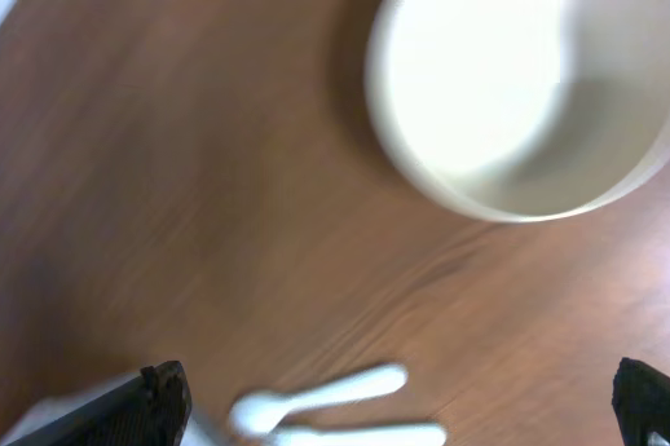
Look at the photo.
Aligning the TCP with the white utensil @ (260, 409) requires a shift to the left.
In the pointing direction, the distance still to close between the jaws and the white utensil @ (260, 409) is 7.5 inches.
